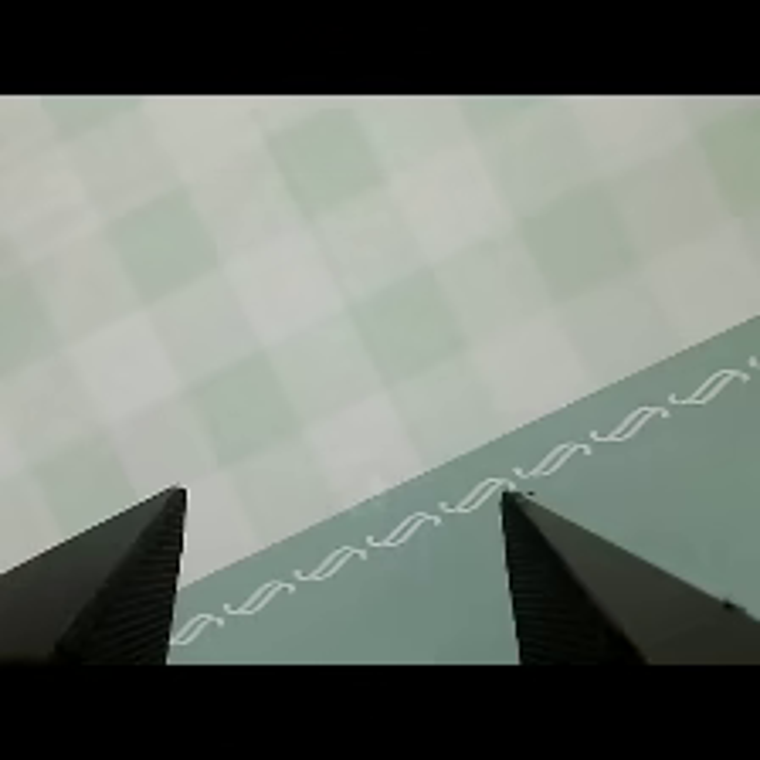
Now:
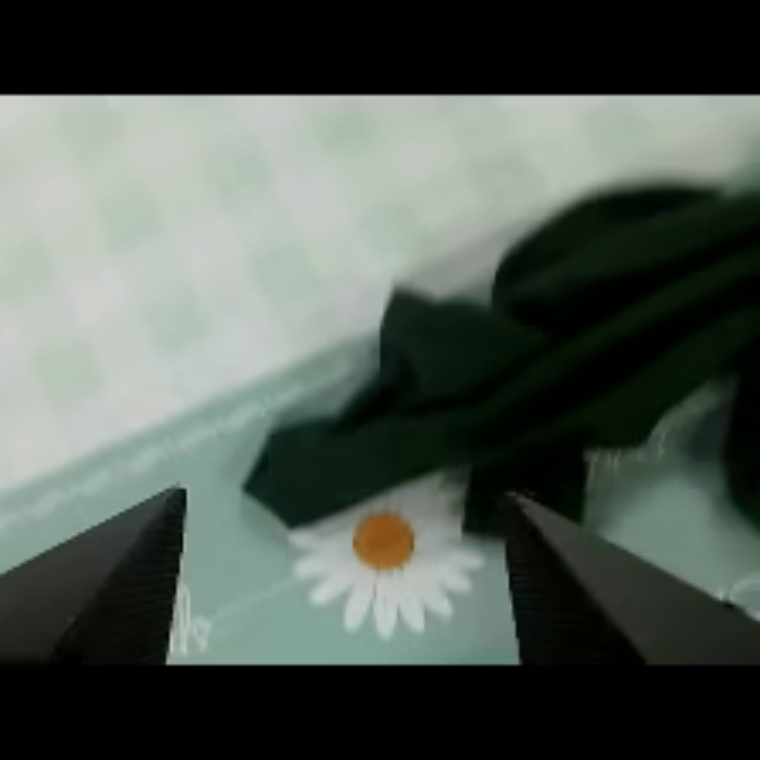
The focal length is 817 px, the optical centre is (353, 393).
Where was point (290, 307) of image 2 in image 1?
[251, 473]
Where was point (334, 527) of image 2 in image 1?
out of view
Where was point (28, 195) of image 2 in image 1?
out of view
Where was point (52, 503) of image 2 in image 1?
out of view
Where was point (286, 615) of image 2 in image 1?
out of view
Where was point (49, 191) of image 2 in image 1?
out of view
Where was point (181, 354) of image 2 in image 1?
hidden
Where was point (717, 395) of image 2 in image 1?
out of view
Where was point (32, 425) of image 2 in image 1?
out of view
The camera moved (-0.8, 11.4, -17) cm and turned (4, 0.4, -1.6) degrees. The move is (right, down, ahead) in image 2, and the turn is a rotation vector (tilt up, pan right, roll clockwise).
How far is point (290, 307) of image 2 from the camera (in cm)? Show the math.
Match in image 1: (251, 473)
Lens distortion: small
With the camera's turn undone = (251, 473) rotated by (-4, -0.4, 1.6) degrees = (241, 528)
Disparity in y = 528 - 307 = 221 px
Pixels from centre = 528 - 393 = 135 px
Depth = (focal length * move down - pixels from centre * move ahead) / disparity = (817 * 11.4 - 135 * (-17)) / 221 = (9313.8 - (-2295)) / 221 = 11608.8 / 221 = 52.5 cm
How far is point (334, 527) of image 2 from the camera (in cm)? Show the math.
Match in image 1: out of view, so can't triangulate
Depth ≈ 51.2 cm
